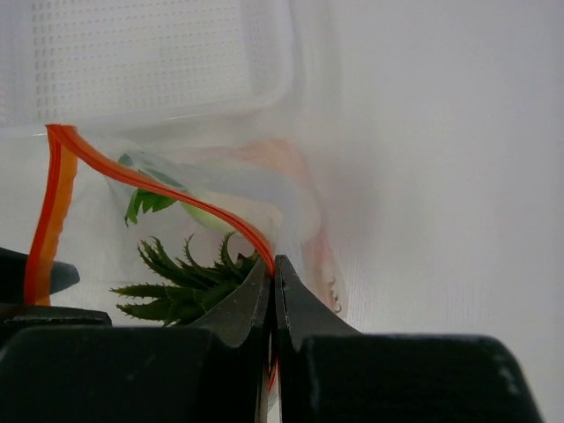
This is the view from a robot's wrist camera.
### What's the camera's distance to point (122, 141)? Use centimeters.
41.5 cm

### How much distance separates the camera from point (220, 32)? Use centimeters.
43.8 cm

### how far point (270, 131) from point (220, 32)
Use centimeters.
14.6 cm

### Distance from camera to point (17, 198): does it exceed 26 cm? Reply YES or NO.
YES

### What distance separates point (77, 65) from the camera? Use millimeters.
422 mm

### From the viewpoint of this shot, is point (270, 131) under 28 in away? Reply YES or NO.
YES

